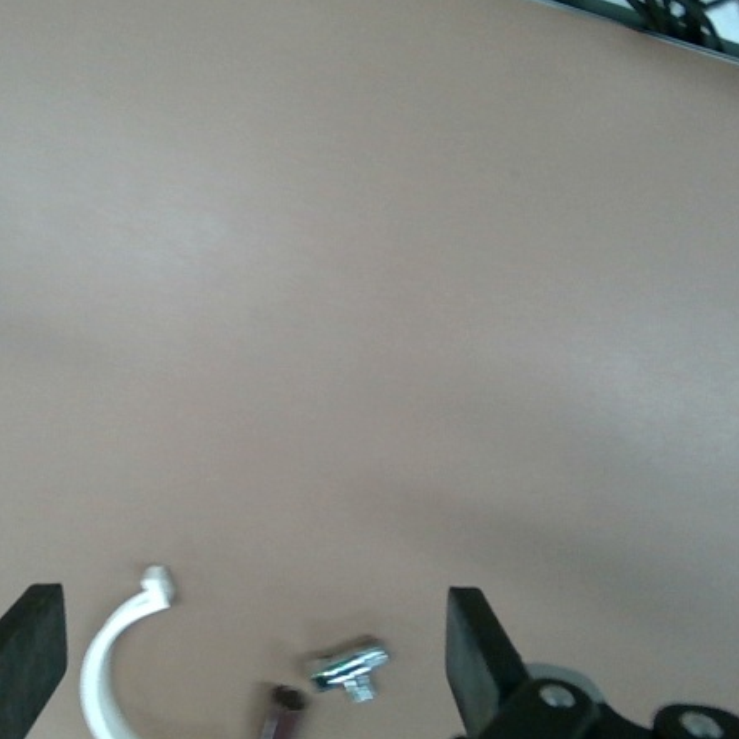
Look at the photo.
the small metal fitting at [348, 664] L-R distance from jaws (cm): 5.0 to the right
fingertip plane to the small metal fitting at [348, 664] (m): 0.314
